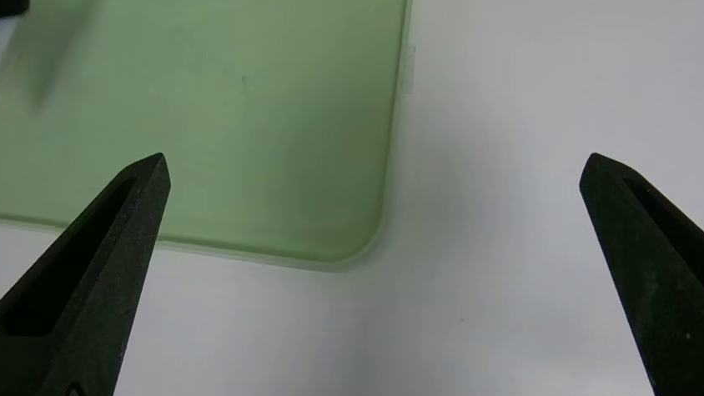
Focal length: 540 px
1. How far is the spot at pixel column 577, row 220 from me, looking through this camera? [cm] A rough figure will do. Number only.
29
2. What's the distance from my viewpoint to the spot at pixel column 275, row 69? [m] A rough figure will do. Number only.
0.36
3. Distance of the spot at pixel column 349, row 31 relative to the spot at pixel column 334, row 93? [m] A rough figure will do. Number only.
0.04
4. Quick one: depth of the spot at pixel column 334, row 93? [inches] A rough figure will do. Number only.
13
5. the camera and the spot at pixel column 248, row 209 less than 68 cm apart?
yep
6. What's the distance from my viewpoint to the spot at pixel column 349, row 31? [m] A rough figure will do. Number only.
0.35
